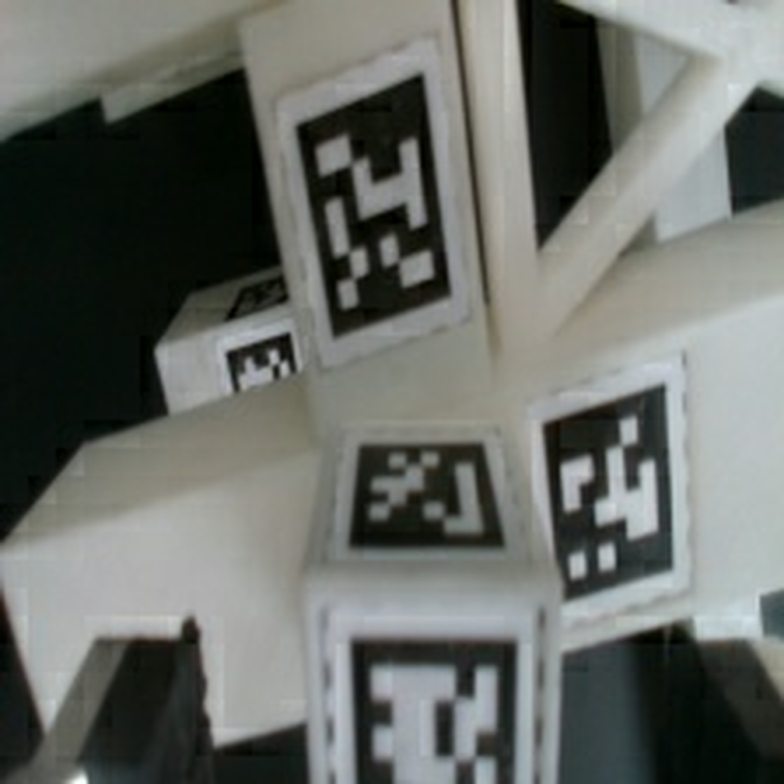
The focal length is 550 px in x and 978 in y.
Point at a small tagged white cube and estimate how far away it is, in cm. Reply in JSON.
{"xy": [432, 628], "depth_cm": 6.4}
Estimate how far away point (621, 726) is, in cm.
22.1
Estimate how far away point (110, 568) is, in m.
0.097
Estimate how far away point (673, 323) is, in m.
0.088
